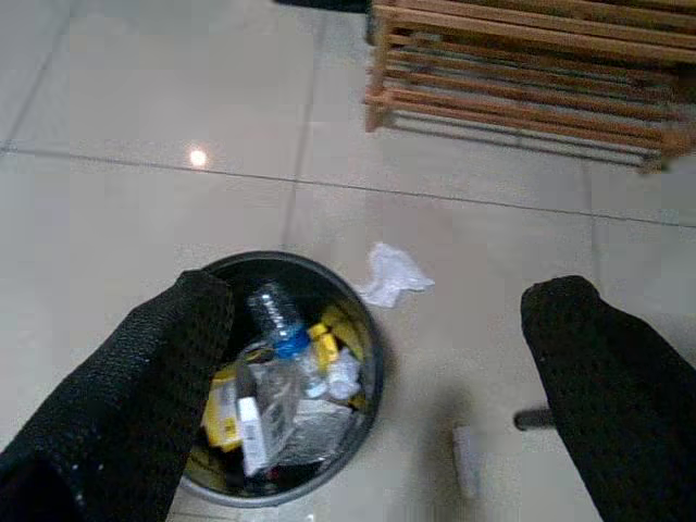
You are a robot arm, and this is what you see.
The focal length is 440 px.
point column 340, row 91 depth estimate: 899 millimeters
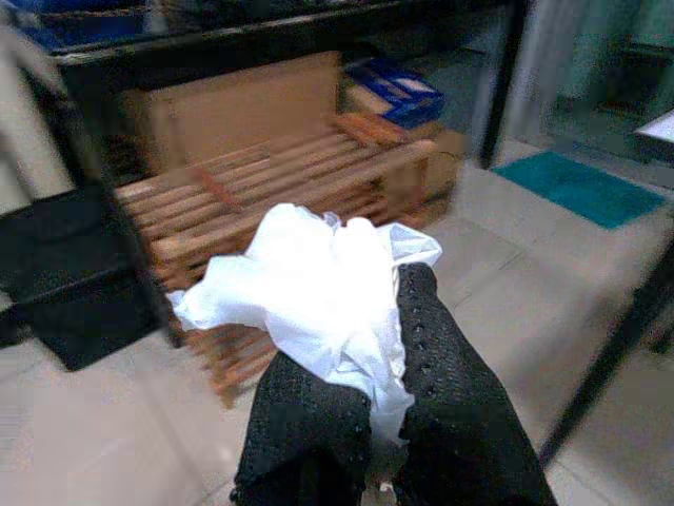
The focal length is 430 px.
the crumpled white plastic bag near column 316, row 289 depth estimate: 72 millimeters
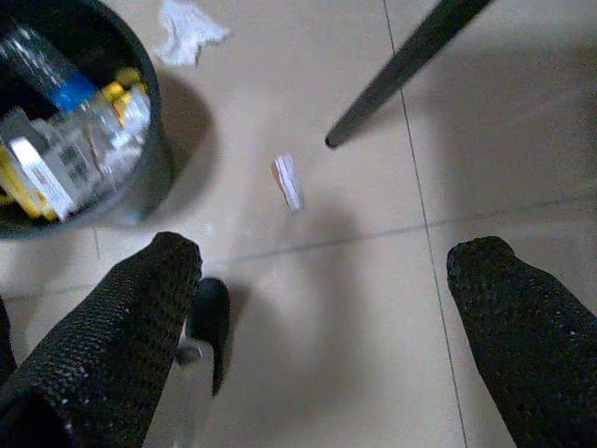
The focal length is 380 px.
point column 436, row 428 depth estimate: 634 millimeters
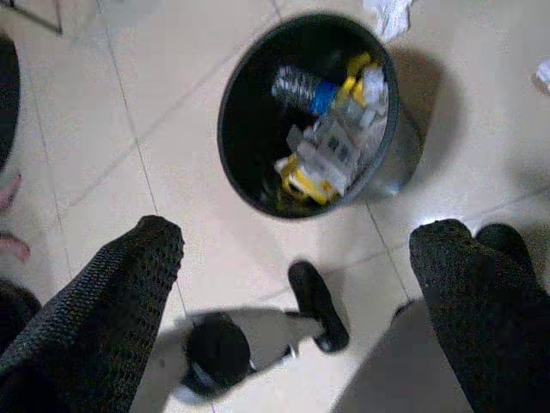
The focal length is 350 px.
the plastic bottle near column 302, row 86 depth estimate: 516 millimeters
